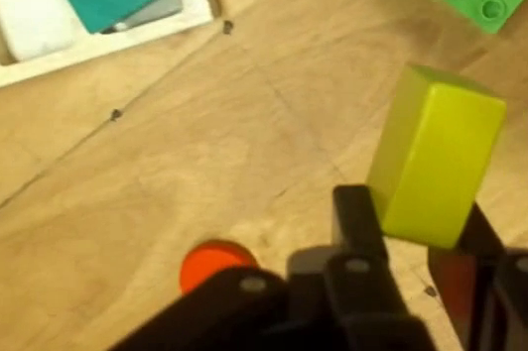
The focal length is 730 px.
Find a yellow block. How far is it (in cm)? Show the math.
Location: (443, 125)
Edge pixels: (405, 238), (459, 76)
Apparent size = sqrt((459 - 405)^2 + (238 - 76)^2) = 171 px
Real size: about 3.5 cm
Depth = focal length * real size / apparent size = 730 * 3.5 / 171 = 14.9 cm
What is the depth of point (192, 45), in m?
0.32
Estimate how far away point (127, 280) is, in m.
0.36
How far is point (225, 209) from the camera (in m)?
0.34
